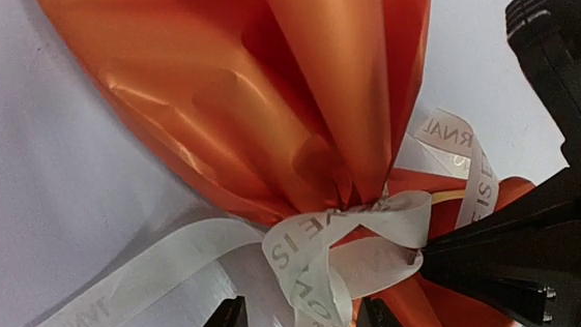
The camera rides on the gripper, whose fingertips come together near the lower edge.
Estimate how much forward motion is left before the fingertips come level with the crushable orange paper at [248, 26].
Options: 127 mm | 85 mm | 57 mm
57 mm

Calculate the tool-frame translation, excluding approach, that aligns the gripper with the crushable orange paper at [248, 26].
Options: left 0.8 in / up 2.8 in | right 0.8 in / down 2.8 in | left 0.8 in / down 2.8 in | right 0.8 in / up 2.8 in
left 0.8 in / up 2.8 in

